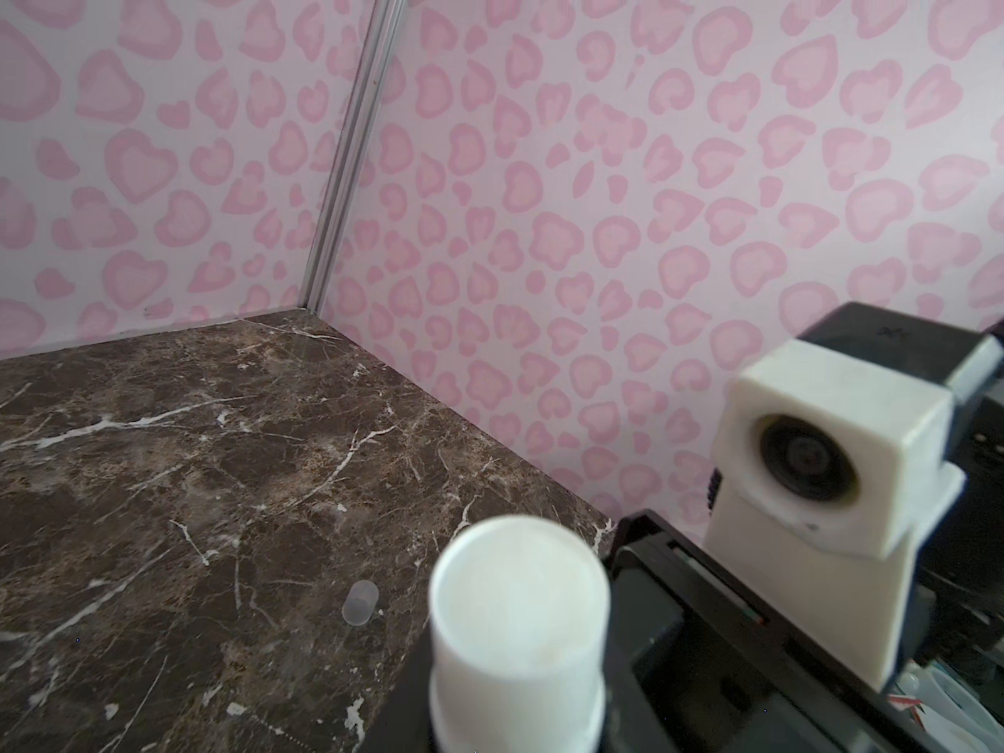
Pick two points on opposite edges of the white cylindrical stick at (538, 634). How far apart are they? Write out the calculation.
Actual span ≈ 2.2 cm
Edge pixels: (432, 634), (605, 634)
Apparent span = 605 - 432 = 173 px
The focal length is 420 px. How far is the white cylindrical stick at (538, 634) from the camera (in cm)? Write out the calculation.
Distance = focal length × actual span / apparent span = 420 × 2.2 / 173 = 5.3 cm
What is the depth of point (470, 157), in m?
0.684
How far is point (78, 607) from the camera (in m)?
0.293
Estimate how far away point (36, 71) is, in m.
0.372
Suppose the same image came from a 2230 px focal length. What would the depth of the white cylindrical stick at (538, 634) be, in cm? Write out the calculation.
Distance = focal length × actual span / apparent span = 2230 × 2.2 / 173 = 28.4 cm
